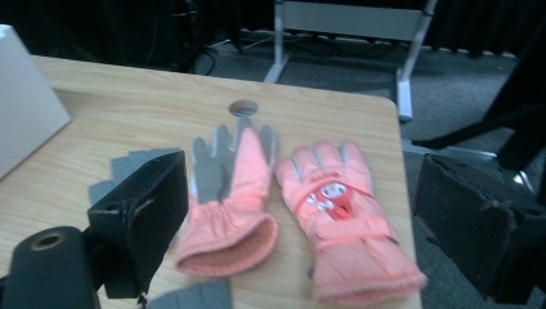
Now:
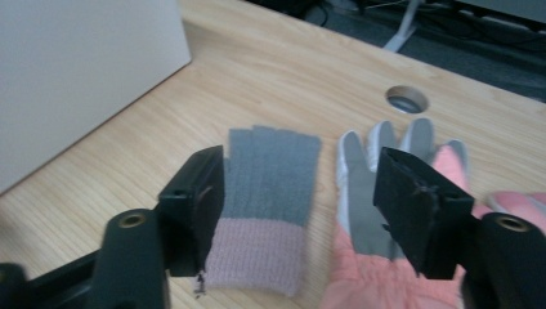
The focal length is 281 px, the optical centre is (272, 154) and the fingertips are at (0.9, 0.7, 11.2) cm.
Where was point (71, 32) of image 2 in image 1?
out of view
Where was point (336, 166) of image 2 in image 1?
[191, 162]
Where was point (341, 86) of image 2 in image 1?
[196, 110]
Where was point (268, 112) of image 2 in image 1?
[141, 141]
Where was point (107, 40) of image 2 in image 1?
out of view
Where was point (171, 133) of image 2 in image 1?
[62, 176]
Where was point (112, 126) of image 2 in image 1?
[4, 185]
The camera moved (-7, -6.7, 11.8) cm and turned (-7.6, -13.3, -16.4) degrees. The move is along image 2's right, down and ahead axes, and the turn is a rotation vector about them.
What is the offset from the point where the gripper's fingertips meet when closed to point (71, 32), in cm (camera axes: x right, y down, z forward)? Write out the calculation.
In image 1: out of view, so can't triangulate
Depth by eye ≈ 23.7 cm
Right of the camera ≈ -17.2 cm
Down from the camera ≈ -10.4 cm
Offset = (right, down, depth) − fingertips = (-17.2, -10.4, 23.7) − (0.9, 0.7, 11.2) = (-18.1, -11.1, 12.5) cm
Between the fingers? no
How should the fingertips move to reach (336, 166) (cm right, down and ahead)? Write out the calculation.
In image 1: (191, 162)
Lens distortion: small
With the camera's turn undone = (191, 162) rotated by (7.6, 13.3, 16.4) degrees = (263, 112)
Shift in x = 263 − 336 = -73 px
Pixels from centre = 263 − 272 = -9 px
Depth = (focal length × move right − pixels from centre × move ahead) / shift = (281 × (-7) − (-9) × 11.8) / (-73) = (-1967 − (-106.2)) / (-73) = -1860.8 / (-73) = 25.5 cm
Right of the camera = (x − centre x) × depth / focal length = (336 − 272) × 25.5 / 281 = 5.8 cm
Down from the camera = (y − centre y) × depth / focal length = (166 − 154) × 25.5 / 281 = 1.1 cm
Offset = (right, down, depth) − fingertips = (5.8, 1.1, 25.5) − (0.9, 0.7, 11.2) = (4.9, 0.4, 14.3) cm
Between the fingers? no
